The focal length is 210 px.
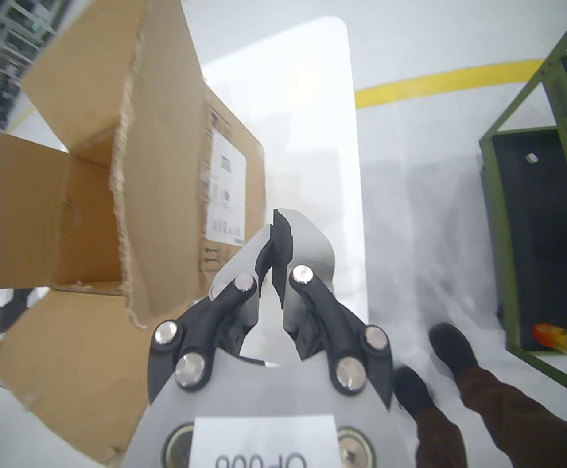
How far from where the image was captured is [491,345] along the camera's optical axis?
0.64 meters

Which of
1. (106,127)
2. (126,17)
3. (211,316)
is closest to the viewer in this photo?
(211,316)

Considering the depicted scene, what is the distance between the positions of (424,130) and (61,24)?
14.583 ft

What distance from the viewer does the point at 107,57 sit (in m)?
0.23

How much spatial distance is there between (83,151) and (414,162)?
39.69 inches

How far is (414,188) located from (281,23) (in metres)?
1.21

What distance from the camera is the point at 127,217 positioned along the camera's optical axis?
0.09 meters

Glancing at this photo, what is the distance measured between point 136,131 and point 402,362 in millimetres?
994

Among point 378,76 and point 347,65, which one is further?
point 378,76

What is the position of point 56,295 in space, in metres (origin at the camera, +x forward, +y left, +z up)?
(0.281, 0.305, -0.094)

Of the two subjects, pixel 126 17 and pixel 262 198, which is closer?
pixel 126 17

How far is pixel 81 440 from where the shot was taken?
0.12 m

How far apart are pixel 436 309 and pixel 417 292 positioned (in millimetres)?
85

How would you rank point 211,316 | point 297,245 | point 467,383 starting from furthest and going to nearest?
point 467,383
point 297,245
point 211,316

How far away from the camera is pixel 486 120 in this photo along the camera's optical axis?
72.2 centimetres

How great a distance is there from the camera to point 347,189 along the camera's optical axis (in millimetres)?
307

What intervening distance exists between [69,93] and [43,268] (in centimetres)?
27.5

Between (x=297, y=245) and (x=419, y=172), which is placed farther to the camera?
(x=419, y=172)

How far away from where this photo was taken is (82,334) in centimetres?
20.1

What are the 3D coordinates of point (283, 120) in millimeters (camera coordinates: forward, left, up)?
(369, -16, 189)

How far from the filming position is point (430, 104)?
808 mm

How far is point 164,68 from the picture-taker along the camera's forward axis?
4.96 inches

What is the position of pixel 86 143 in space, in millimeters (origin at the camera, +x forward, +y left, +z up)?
(338, 313, 141)
